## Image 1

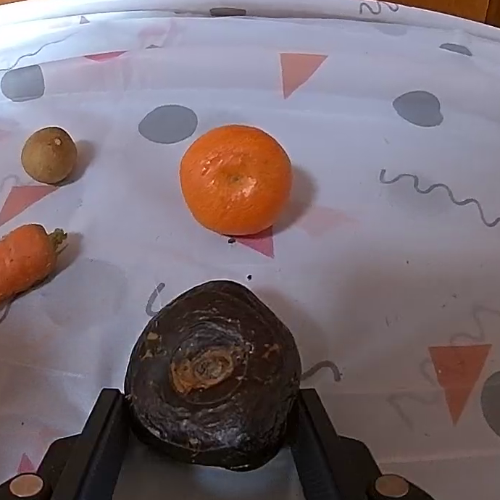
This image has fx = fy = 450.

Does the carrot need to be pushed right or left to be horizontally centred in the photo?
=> Right.
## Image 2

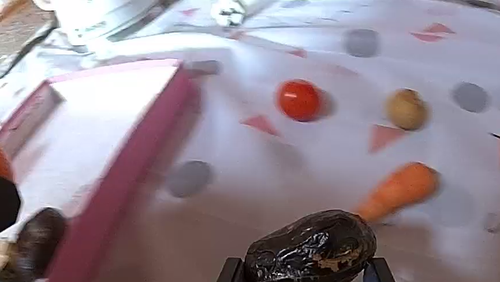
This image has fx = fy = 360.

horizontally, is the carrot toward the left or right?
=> Right.
